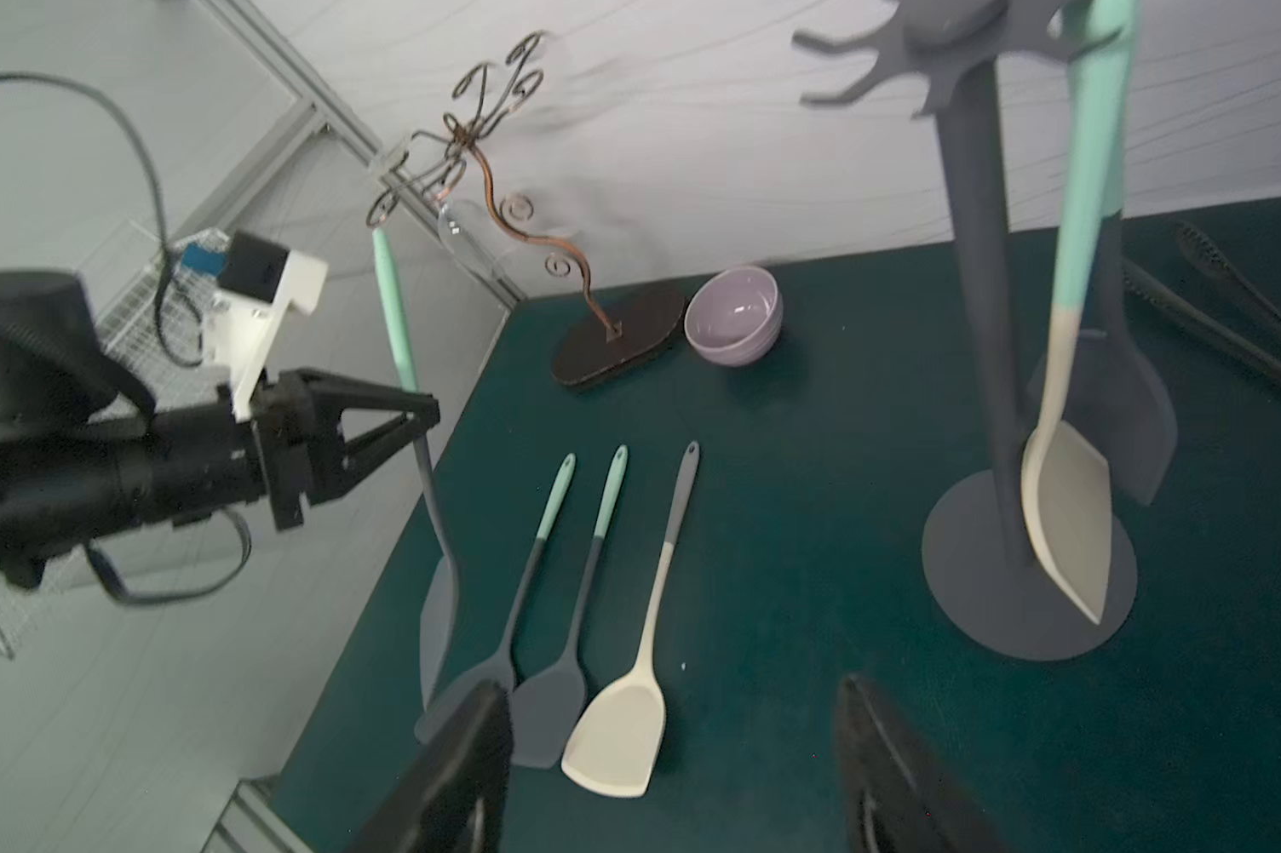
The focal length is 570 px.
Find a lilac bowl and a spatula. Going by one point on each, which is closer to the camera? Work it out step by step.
Lilac bowl: pixel (732, 318), depth: about 69.2 cm
Spatula: pixel (613, 744), depth: about 49.9 cm
Compare the depths: 49.9 < 69.2
Closer to the camera: spatula
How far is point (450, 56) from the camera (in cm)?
65.2
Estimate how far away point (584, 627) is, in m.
0.599
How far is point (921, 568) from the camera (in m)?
0.478
